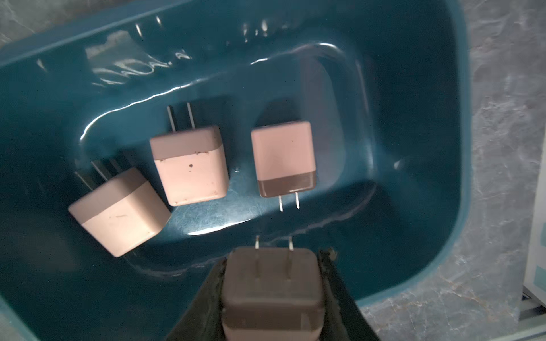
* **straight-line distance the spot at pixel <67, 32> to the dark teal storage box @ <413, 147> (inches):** 7
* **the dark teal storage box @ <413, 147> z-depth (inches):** 5
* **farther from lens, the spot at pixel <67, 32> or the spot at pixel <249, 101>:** spot at pixel <249, 101>
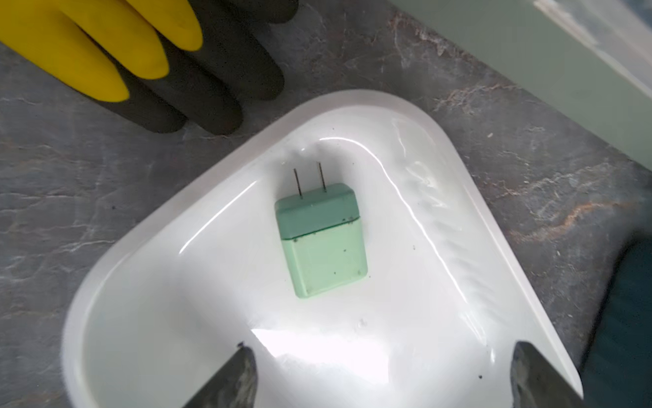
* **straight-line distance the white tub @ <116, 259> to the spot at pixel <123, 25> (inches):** 3
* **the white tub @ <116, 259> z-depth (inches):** 5
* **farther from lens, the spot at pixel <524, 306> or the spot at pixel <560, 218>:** spot at pixel <560, 218>
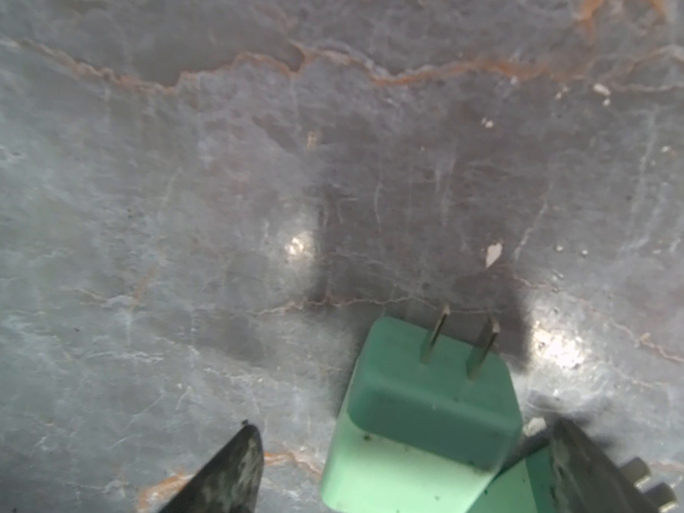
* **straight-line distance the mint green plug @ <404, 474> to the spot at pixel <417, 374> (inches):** 1
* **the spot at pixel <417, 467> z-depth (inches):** 3
